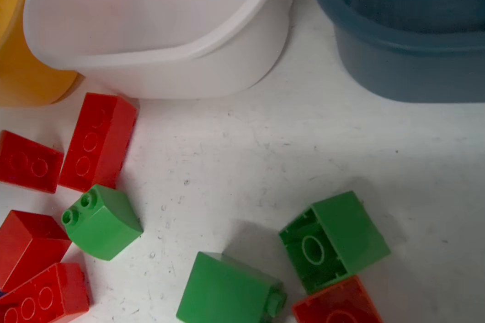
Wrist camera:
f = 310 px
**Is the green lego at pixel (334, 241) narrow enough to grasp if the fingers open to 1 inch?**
no

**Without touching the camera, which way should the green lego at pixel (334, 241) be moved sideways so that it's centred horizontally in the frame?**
left

